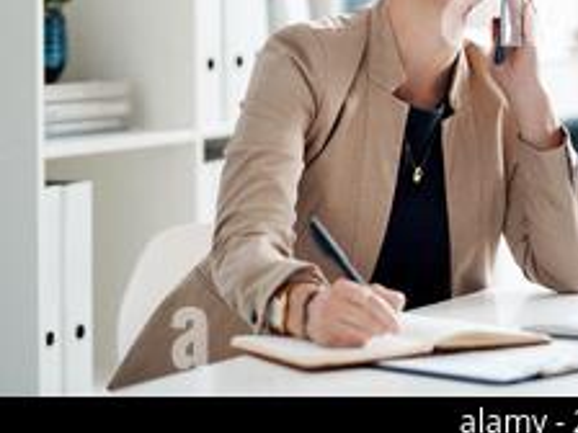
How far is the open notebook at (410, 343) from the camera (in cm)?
214.1
